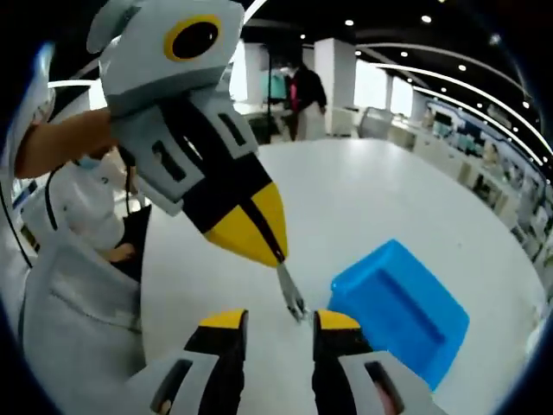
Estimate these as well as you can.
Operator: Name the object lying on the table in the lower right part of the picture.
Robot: a blue plastic tray
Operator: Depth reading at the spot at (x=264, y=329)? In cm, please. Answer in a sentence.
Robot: Its depth is about 18.3 centimeters.
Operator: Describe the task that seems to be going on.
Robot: Hand-held grippers seem to be handling a small metallic item near a container on a table.
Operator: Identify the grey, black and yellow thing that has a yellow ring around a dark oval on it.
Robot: a hand-held gripper device
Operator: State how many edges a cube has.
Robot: A cube has twelve edges.
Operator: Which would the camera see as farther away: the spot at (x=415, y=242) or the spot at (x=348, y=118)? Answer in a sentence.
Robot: It's the spot at (x=348, y=118).
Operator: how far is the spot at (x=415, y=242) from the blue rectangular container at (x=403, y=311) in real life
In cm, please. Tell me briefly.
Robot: Around 16.2 centimeters, point to point.
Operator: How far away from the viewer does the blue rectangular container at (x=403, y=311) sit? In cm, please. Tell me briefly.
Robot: Maybe 18.1 centimeters.
